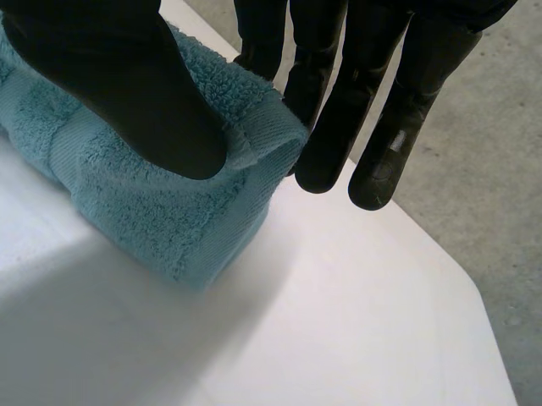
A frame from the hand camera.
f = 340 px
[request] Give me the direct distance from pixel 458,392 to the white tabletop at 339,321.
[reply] 15.0 cm
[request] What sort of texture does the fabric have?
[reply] Fluffy, looped terry texture
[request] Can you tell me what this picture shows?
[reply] A black robotic hand is at a folded blue-green towel on a white table, with a grey floor visible beyond the edge.
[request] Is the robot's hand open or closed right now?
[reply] Open
